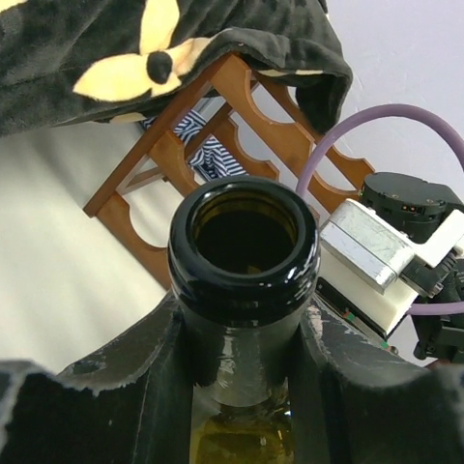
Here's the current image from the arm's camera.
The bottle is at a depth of 9.7 cm.
